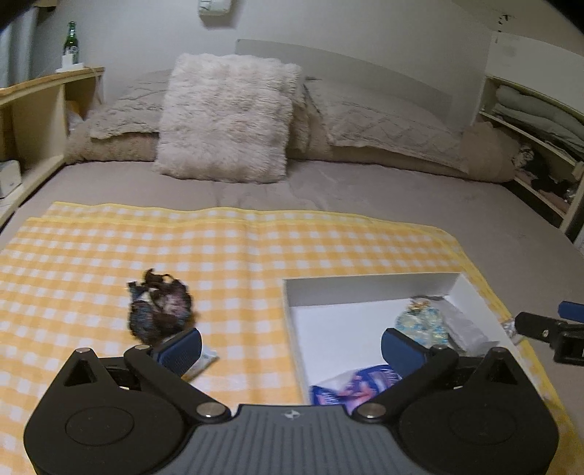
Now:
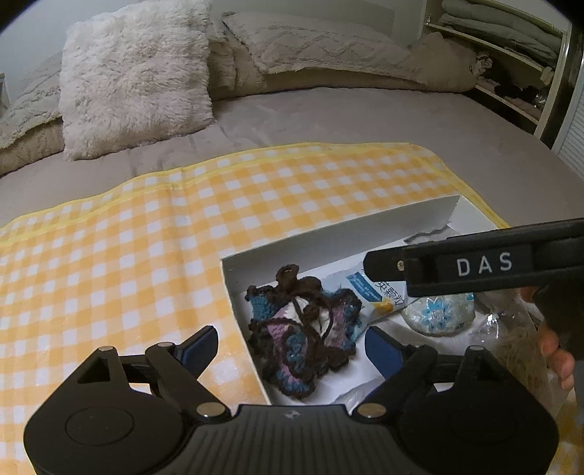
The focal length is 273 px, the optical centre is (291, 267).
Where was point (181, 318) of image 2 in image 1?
[243, 314]
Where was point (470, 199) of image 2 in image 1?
[471, 279]
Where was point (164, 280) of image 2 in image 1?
[234, 287]
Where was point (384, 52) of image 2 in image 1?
[435, 139]
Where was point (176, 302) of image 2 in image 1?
[241, 302]
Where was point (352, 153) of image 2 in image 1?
[388, 229]
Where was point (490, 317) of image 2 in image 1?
hidden
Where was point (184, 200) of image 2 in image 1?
[256, 236]
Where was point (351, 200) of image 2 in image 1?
[377, 264]
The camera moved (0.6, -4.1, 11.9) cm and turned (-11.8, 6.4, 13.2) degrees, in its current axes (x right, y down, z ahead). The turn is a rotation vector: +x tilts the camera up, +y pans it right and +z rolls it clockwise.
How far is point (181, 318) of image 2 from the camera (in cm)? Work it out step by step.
Match in image 1: (243, 314)
Lens distortion: too large to triangulate
Depth ~ 23.4 cm
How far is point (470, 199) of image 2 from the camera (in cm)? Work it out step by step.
Match in image 1: (471, 279)
Lens distortion: too large to triangulate
Depth ~ 39.2 cm
